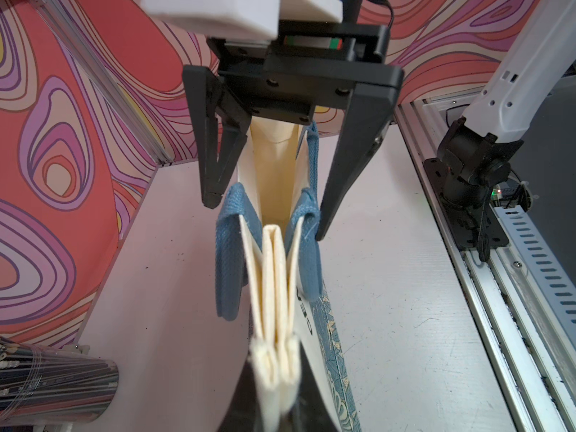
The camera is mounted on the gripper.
Input: Which one is more distant from the lens: the surface at (46,149) or the surface at (390,341)?
Output: the surface at (46,149)
Input: depth from camera for the surface at (436,86)
Output: 630 mm
Input: What distance is the surface at (157,235) from the camera at?
Output: 580 mm
Input: Is the camera closer to the surface at (471,203) than to the surface at (176,397)?
Output: nope
Input: How far from the camera would you say the surface at (465,254) is?
Output: 414 mm
